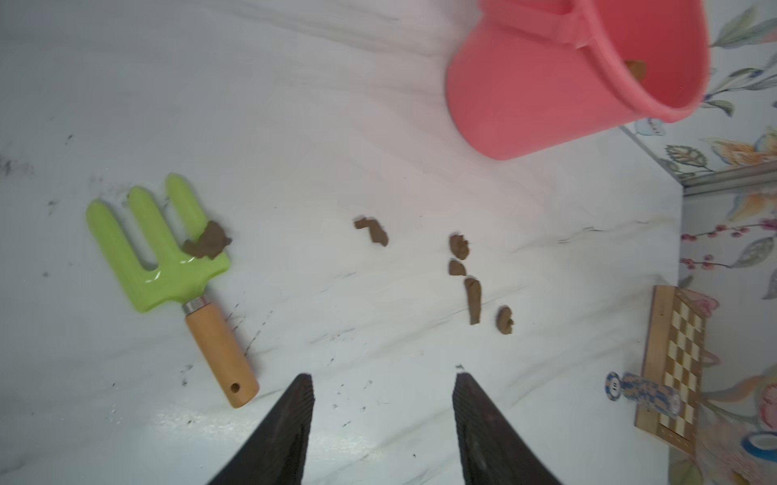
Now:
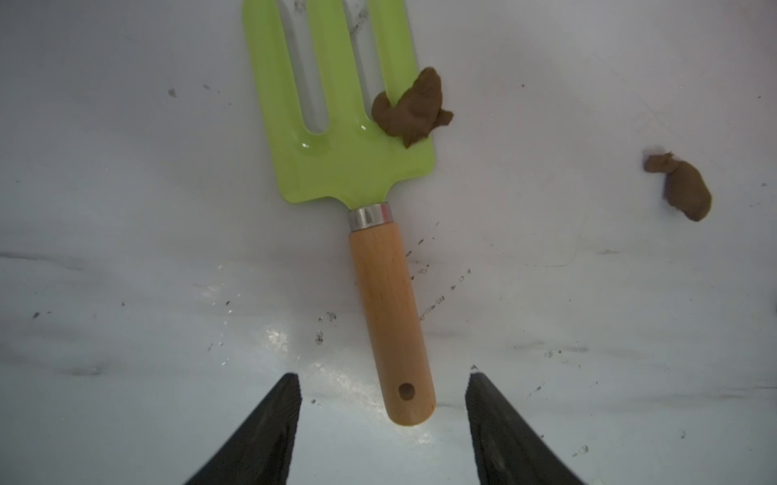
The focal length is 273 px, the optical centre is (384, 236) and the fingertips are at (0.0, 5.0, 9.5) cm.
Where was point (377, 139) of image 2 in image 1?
[191, 261]
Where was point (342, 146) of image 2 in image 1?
[168, 271]
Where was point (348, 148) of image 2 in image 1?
[172, 271]
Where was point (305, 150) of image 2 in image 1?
[145, 282]
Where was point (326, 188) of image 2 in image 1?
[163, 296]
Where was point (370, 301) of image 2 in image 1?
[202, 350]
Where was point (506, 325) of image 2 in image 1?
[303, 332]
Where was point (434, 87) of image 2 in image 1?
[217, 229]
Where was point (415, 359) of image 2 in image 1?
[237, 370]
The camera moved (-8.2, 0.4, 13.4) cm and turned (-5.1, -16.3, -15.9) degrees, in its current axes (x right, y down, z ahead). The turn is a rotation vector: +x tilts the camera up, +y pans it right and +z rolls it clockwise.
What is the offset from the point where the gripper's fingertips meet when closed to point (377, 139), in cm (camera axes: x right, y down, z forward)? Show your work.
Same point in image 1: (191, 261)
Lens distortion: small
Without the rotation = (191, 261) rotated by (5.1, 16.3, 15.9) degrees = (293, 198)
Shift in x = 293 - 377 = -84 px
Pixels from centre = 293 - 384 = -91 px
Depth = (focal length · move right - pixels from centre · move ahead) / shift = (273 · (-8.2) - (-91) · 13.4) / (-84) = (-2238.6 - (-1219.4)) / (-84) = -1019.2 / (-84) = 12.1 cm
Right of the camera ≈ -0.3 cm
Down from the camera ≈ -4.1 cm
Offset = (right, down, depth) - fingertips = (-0.3, -4.1, 12.1) - (0.0, 5.0, 9.5) = (-0.3, -9.1, 2.6) cm
Would the fingertips close on that exact spot? no
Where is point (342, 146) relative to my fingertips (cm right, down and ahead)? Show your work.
Same point in image 1: (168, 271)
Lens distortion: small
Without the rotation = (168, 271) rotated by (5.1, 16.3, 15.9) degrees = (275, 202)
Shift in x = 275 - 342 = -67 px
Pixels from centre = 275 - 384 = -109 px
Depth = (focal length · move right - pixels from centre · move ahead) / shift = (273 · (-8.2) - (-109) · 13.4) / (-67) = (-2238.6 - (-1460.6)) / (-67) = -778 / (-67) = 11.6 cm
Right of the camera ≈ -1.8 cm
Down from the camera ≈ -3.6 cm
Offset = (right, down, depth) - fingertips = (-1.8, -3.6, 11.6) - (0.0, 5.0, 9.5) = (-1.8, -8.6, 2.1) cm
Would the fingertips close on that exact spot? no
